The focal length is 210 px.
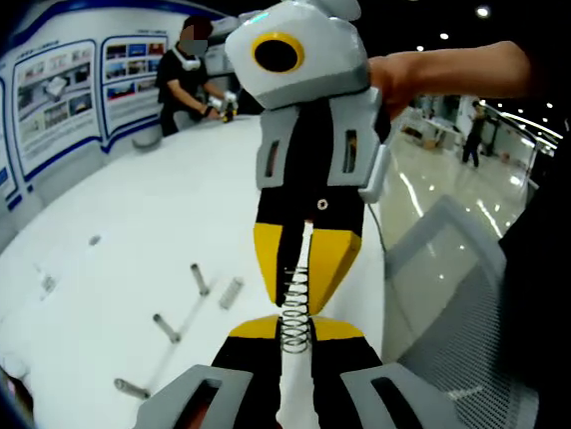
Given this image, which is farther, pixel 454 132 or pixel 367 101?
pixel 454 132

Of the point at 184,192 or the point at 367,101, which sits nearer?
the point at 367,101

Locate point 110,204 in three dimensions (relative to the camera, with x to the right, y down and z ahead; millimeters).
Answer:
(-521, -32, 470)

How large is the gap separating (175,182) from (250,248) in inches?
14.94

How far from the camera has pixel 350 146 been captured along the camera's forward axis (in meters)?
0.107

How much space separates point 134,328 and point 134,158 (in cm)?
90.0

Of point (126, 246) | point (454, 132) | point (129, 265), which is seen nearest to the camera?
point (129, 265)

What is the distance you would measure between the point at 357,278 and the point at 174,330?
0.925ft

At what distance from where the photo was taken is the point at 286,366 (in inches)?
7.81

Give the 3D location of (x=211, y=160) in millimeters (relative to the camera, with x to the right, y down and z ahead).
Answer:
(-271, -197, 723)

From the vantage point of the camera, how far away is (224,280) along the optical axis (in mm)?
303

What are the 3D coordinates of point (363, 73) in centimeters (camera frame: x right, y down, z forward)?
(4.2, -7.7, 9.1)

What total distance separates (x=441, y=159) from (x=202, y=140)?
480.5 centimetres

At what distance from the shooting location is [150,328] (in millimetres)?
217

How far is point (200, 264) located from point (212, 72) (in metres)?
2.574

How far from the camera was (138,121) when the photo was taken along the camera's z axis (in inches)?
70.48

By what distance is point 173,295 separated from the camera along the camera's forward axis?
0.269 meters

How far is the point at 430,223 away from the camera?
28.3cm

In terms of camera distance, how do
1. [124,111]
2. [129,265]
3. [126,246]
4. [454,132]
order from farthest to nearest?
[454,132] → [124,111] → [126,246] → [129,265]

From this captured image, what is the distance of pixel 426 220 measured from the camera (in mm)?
293

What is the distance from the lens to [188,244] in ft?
1.187

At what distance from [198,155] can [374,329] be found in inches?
32.17

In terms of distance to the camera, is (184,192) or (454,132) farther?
(454,132)
